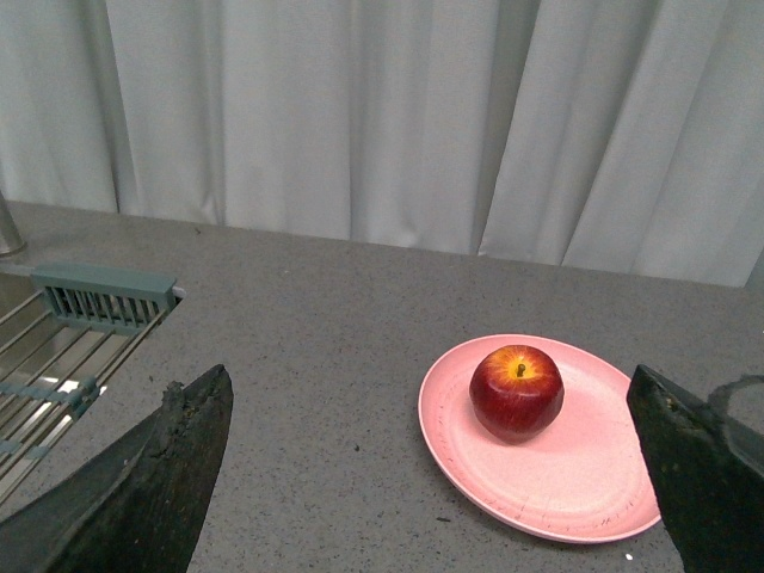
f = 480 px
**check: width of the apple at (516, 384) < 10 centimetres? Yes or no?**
yes

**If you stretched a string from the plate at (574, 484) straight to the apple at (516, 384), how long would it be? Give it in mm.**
~97 millimetres

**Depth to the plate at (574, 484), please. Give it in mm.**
Estimated at 399 millimetres.

